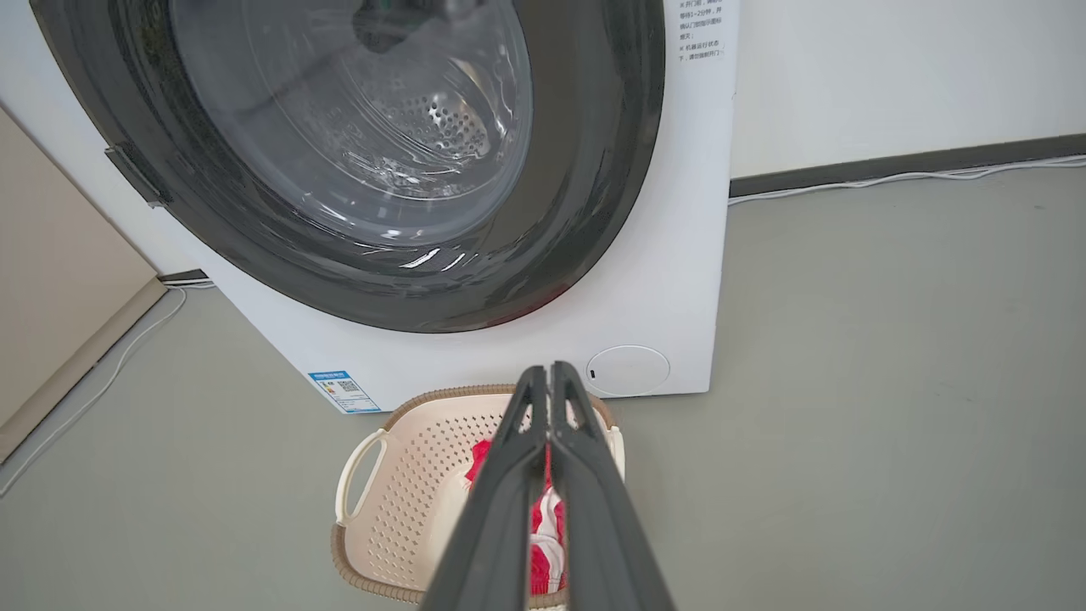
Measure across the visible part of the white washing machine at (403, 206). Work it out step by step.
Actual span ≈ 58.3 cm
Endpoints: (156, 206), (726, 206)
Span in the image = 726 − 156 = 570 px
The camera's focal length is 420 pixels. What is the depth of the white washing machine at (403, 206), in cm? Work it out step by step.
Distance = focal length × actual span ÷ span in the image = 420 × 58.3 ÷ 570 = 43.0 cm
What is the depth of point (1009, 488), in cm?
46.0
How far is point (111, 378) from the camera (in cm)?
112.1
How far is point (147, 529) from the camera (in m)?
0.716
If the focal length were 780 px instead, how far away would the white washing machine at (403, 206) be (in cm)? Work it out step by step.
Distance = focal length × actual span ÷ span in the image = 780 × 58.3 ÷ 570 = 79.8 cm
